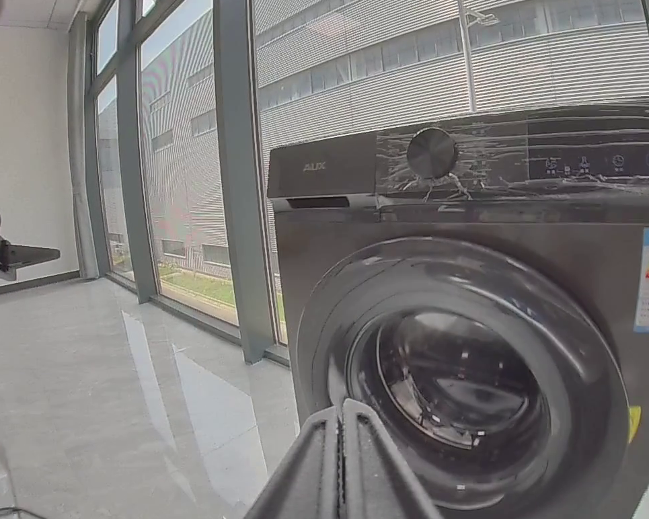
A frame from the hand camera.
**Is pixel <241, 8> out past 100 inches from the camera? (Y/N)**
N.

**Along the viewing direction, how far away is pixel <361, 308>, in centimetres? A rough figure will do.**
About 52 centimetres.

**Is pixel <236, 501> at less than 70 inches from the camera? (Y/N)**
Y.

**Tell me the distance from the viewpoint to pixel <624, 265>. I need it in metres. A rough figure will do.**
About 0.28 metres.

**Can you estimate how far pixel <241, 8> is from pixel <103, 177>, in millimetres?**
About 2754 millimetres.

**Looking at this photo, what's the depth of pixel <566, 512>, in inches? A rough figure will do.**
About 14 inches.

